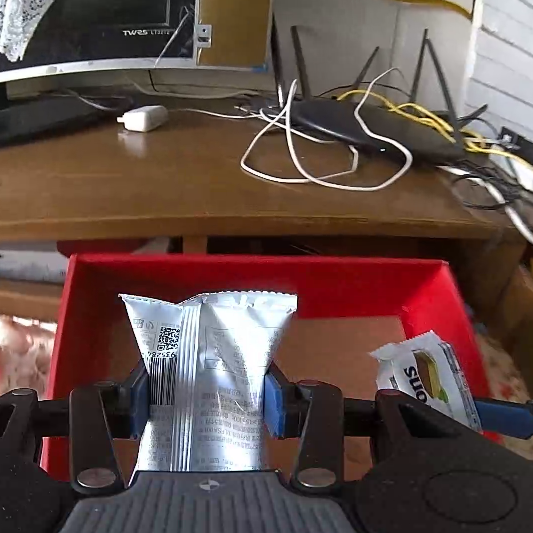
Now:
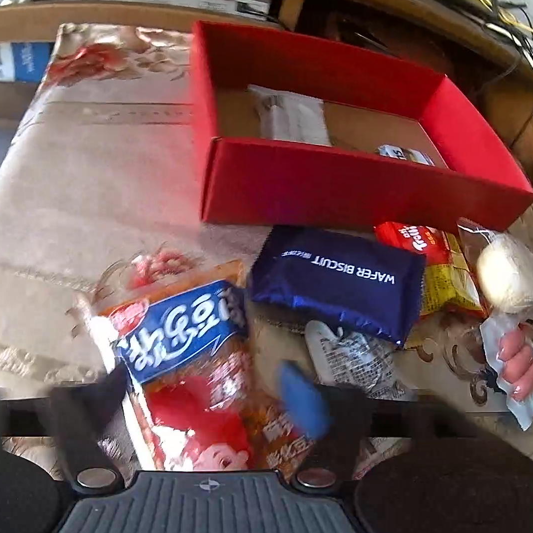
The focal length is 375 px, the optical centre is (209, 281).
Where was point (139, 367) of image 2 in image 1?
out of view
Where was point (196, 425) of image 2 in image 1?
out of view
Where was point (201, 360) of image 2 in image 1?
out of view
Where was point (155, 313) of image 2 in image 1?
out of view
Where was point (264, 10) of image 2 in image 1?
hidden
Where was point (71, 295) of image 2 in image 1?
out of view
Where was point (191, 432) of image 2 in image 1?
out of view
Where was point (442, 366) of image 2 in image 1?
out of view
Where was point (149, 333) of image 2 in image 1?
out of view
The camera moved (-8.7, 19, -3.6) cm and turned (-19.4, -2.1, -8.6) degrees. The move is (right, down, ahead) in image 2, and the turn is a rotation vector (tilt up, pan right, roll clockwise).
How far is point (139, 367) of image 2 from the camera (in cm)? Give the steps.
In image 1: out of view, so can't triangulate
Depth ≈ 13.6 cm
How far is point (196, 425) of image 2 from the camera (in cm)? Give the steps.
In image 1: out of view, so can't triangulate
Depth ≈ 12.7 cm
